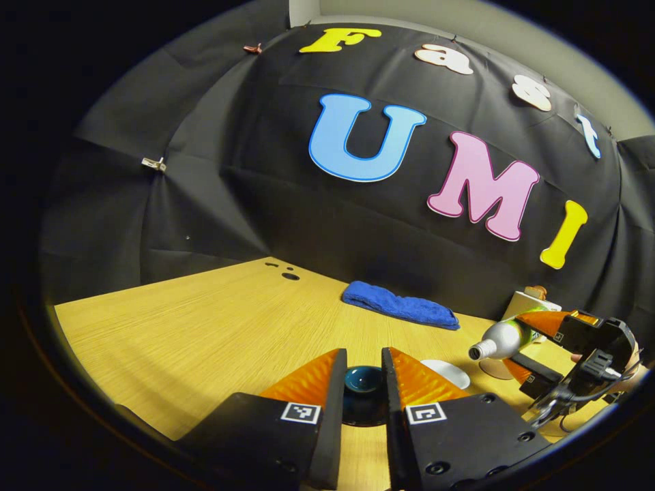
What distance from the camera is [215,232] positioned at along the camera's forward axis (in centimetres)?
72.2

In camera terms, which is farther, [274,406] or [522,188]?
[522,188]

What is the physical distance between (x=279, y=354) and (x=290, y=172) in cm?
62.1

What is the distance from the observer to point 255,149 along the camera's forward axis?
68.9 cm

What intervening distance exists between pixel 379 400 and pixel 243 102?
0.956m

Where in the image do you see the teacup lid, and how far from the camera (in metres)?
(363, 380), 0.104 metres

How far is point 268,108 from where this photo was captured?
646 mm

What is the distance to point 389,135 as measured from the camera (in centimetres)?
60.3

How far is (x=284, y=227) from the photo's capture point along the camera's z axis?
77.1 centimetres

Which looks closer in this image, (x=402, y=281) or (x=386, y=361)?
(x=386, y=361)

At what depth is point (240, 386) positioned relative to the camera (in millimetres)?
173

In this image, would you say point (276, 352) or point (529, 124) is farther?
point (529, 124)

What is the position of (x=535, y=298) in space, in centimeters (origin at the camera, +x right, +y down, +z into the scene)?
(73.5, 22.0, 50.6)

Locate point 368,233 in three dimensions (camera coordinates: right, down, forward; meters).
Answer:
(0.129, -0.044, 0.703)

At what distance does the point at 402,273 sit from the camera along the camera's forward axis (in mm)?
705

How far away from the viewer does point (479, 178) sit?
22.13 inches

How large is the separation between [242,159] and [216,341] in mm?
687

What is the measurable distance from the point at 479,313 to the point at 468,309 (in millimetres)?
63
